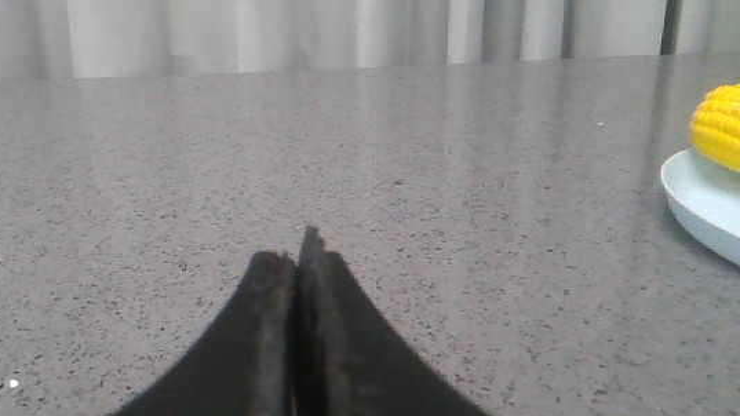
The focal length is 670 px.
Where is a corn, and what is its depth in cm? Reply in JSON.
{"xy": [717, 115], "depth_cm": 38.9}
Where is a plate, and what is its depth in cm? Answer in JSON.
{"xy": [702, 189], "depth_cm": 38.8}
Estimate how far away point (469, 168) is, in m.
0.456
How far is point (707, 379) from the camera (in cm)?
24.9
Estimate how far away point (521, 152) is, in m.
0.482
